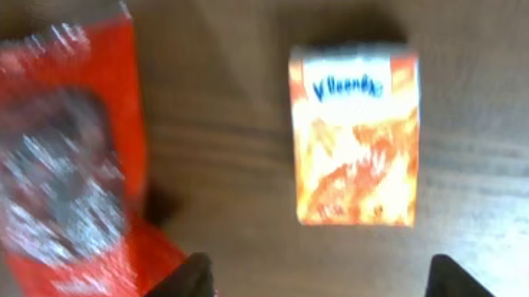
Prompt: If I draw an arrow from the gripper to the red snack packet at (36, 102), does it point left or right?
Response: left

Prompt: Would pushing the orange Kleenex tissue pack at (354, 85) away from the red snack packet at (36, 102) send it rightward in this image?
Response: yes

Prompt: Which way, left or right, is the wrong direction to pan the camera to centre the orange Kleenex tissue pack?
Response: left

